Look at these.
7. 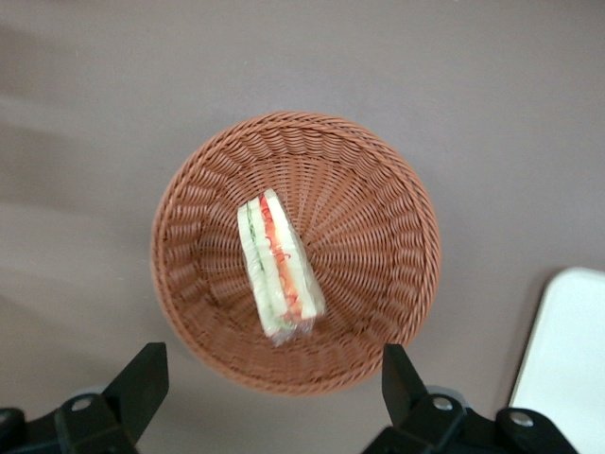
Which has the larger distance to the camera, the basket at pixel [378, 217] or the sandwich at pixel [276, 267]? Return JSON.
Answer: {"answer": "basket"}
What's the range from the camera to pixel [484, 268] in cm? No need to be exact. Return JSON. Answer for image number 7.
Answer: {"answer_cm": 42}
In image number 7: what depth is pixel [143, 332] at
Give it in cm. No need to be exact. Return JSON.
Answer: {"answer_cm": 44}
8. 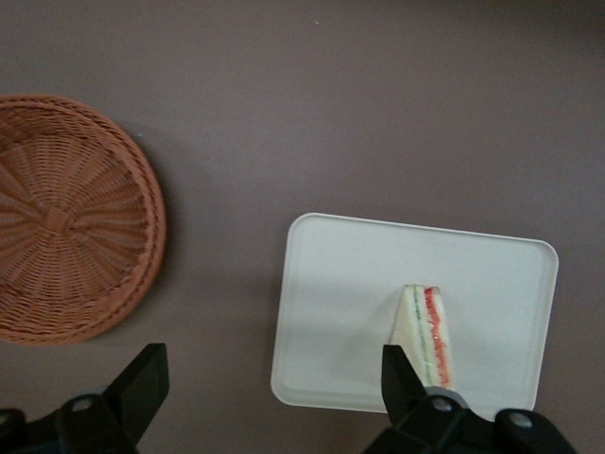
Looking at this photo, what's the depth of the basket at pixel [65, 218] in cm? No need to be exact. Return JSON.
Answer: {"answer_cm": 46}
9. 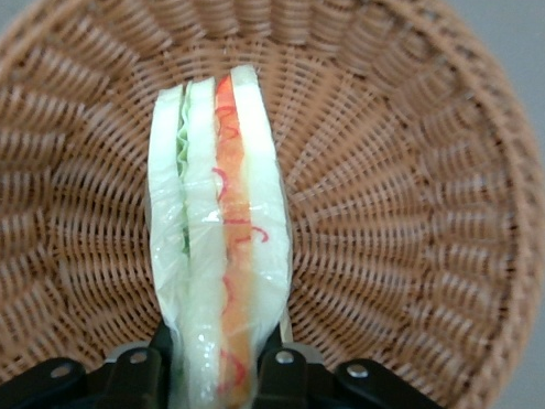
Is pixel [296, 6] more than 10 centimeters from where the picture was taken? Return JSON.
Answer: {"answer": true}
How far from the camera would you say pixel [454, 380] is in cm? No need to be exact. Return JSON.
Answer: {"answer_cm": 22}
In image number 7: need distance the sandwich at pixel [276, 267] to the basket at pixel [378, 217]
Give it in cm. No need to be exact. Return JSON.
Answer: {"answer_cm": 14}
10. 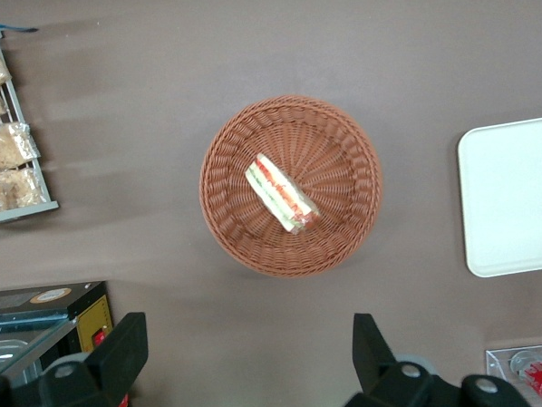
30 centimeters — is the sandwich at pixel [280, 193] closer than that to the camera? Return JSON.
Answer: {"answer": false}
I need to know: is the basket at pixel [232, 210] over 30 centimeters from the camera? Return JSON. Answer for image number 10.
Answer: {"answer": true}
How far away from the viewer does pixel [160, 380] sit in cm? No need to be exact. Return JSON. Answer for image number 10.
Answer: {"answer_cm": 69}
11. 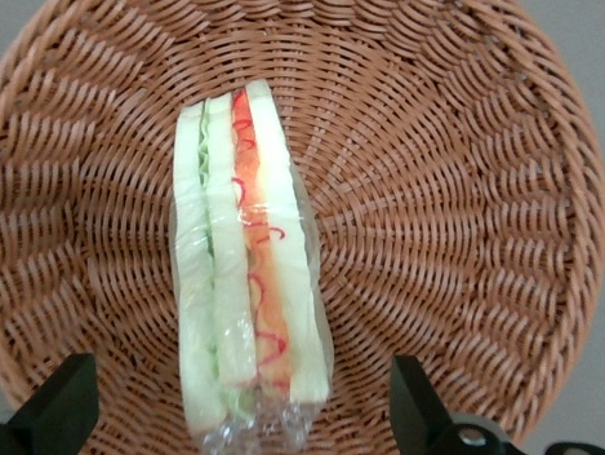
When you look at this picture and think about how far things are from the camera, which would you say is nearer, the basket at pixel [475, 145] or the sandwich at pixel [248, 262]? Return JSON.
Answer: {"answer": "sandwich"}
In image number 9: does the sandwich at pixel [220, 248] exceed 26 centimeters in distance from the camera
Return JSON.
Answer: {"answer": false}
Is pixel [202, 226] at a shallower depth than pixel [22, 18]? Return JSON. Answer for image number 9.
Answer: {"answer": true}
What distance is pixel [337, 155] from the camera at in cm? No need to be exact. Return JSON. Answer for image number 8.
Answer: {"answer_cm": 49}
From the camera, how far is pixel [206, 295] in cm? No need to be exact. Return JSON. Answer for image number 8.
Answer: {"answer_cm": 49}
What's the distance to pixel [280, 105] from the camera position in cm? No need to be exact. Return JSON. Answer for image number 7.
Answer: {"answer_cm": 40}
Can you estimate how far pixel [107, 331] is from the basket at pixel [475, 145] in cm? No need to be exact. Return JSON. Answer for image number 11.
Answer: {"answer_cm": 22}
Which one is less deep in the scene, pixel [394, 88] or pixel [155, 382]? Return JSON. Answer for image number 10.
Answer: {"answer": "pixel [394, 88]"}
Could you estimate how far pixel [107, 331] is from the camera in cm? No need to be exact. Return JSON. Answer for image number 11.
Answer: {"answer_cm": 27}
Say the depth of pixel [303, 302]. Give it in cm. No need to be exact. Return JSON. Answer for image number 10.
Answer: {"answer_cm": 65}
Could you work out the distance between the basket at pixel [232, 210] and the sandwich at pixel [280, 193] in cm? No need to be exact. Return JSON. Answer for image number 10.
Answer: {"answer_cm": 13}
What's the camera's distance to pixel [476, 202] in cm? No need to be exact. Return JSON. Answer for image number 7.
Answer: {"answer_cm": 41}
